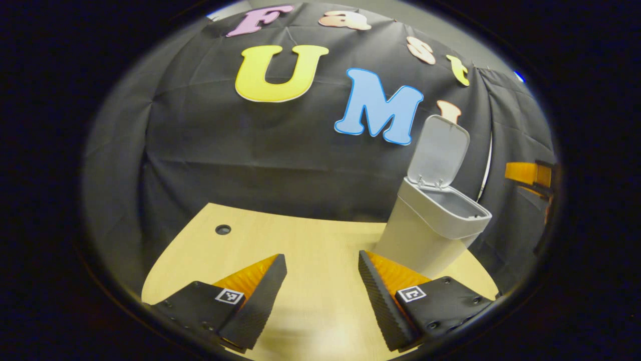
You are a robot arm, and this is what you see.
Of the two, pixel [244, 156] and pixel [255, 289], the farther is pixel [244, 156].
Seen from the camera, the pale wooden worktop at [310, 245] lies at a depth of 47.5cm.
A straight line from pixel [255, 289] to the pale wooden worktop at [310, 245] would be 42.0cm long.
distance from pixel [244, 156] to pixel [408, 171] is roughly 56.0cm
